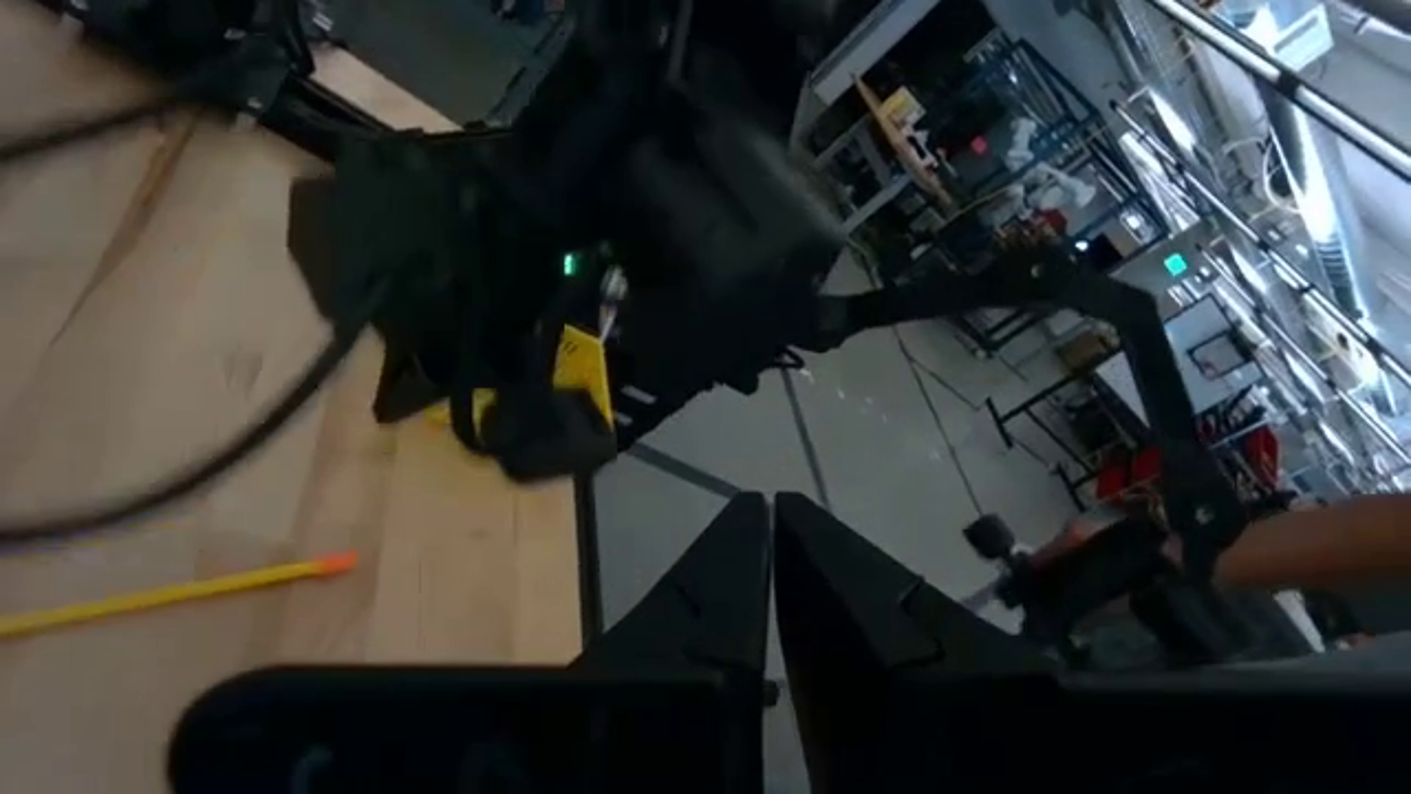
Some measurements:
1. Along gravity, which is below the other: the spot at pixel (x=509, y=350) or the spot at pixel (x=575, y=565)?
spot at pixel (x=575, y=565)
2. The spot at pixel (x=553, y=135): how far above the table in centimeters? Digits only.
28.8
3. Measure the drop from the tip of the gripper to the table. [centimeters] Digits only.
33.6
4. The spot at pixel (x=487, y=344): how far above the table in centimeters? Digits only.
20.9
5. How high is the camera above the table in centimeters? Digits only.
39.0
